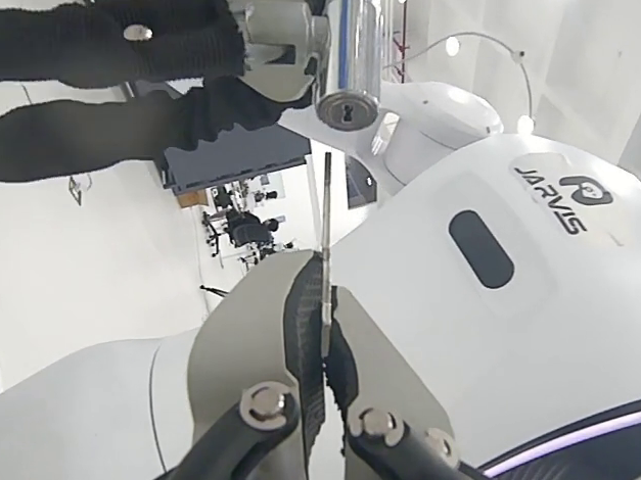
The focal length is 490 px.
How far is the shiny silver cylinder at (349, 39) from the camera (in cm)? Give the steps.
Physical span: about 1.4 cm
Edges: (329, 37), (381, 43)
Apparent span = sqrt((381 - 329)^2 + (43 - 37)^2) = 52 px
Depth = focal length * physical span / apparent span = 490 * 1.4 / 52 = 13.2 cm
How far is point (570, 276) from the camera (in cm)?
28.8
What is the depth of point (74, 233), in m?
2.201
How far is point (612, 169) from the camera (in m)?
0.357
